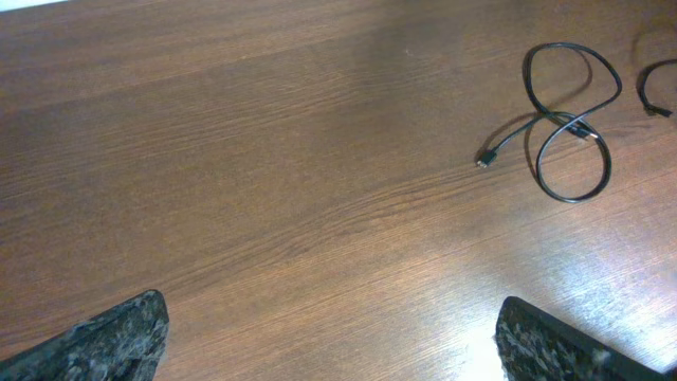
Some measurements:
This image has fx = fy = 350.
<question>Is the gap between the fingertips and the small plug at (x=488, y=157) smaller than 200 mm?</question>
<answer>no</answer>
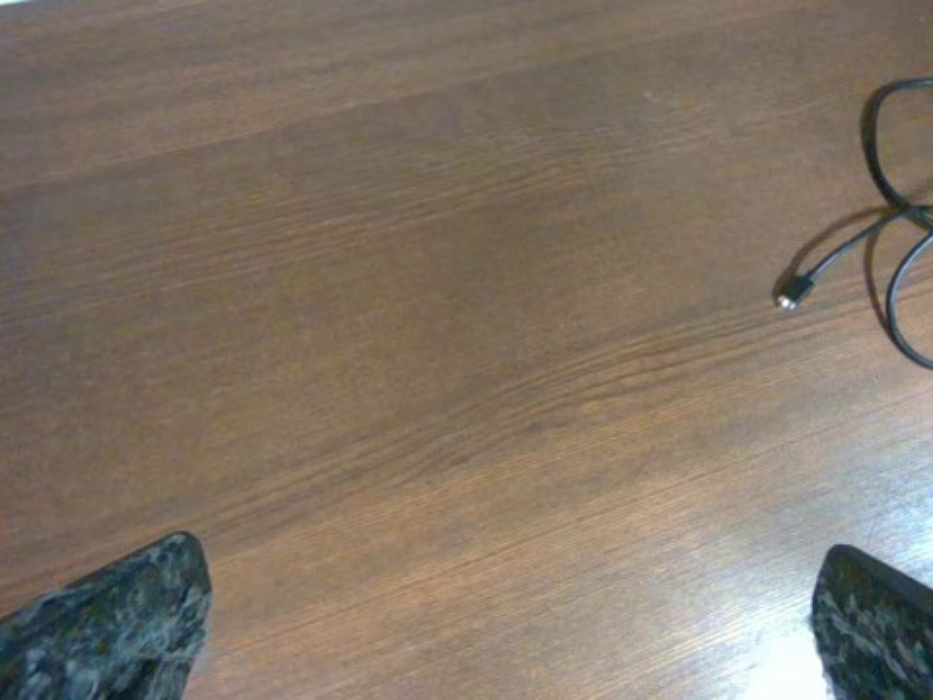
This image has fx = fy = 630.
<question>Is the gap between the fingertips and the small plug at (x=797, y=288) smaller than 250 mm?</question>
<answer>no</answer>
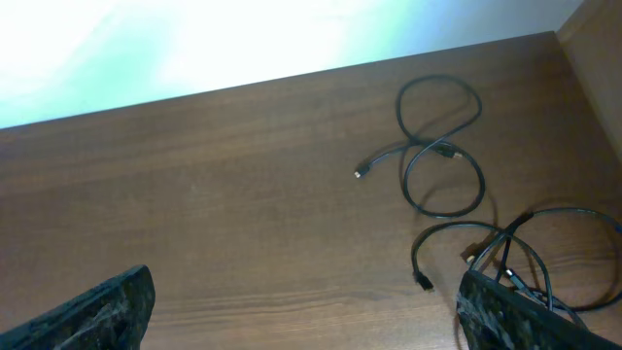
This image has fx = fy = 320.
<question>Is the gap between the fingertips and the small plug at (x=422, y=280) smaller than 580 mm?</question>
<answer>yes</answer>
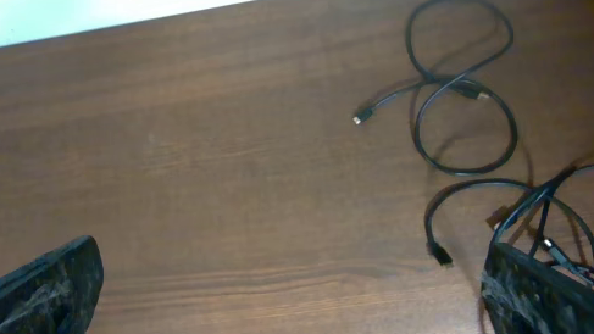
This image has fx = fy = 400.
<question>Is the gap between the fingertips and the small plug at (x=438, y=251) smaller than 250 mm?</question>
<answer>no</answer>
